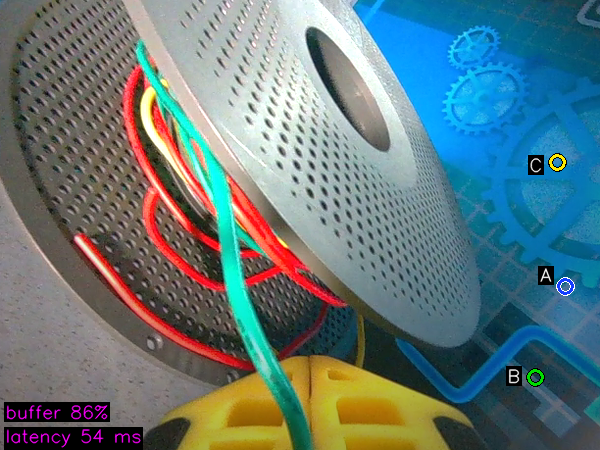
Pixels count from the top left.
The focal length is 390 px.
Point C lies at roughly 51 cm from the camera.
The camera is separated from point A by 46 cm.
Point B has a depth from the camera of 45 cm.
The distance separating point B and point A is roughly 12 cm.
